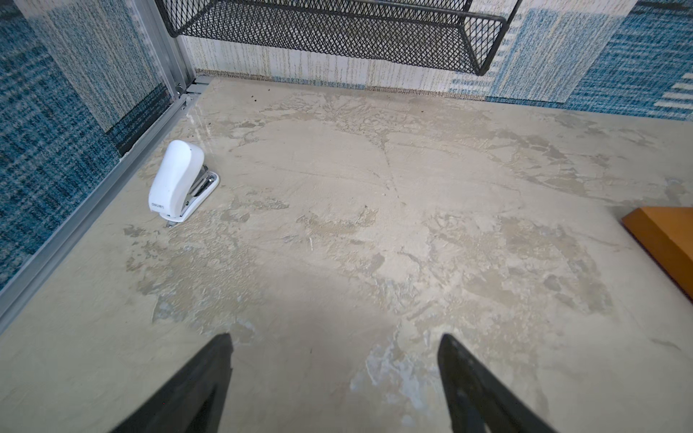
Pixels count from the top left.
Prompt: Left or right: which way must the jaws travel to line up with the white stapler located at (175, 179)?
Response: left

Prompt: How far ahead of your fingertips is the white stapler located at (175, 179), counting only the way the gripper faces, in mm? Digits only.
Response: 120

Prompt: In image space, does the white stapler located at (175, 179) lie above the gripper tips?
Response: yes

